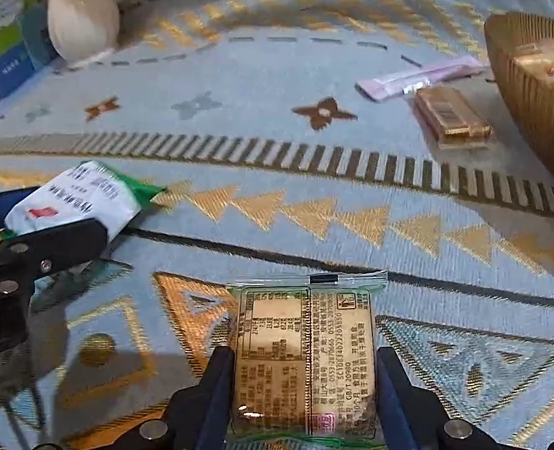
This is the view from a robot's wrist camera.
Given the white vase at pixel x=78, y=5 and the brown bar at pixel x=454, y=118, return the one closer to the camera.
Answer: brown bar
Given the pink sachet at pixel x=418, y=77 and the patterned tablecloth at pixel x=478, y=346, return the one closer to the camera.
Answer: patterned tablecloth
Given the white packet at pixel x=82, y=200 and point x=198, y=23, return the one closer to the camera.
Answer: white packet at pixel x=82, y=200
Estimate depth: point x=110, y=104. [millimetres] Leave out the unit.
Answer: 298
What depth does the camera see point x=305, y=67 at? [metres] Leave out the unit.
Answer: 0.280
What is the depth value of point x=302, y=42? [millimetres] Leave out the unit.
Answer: 299
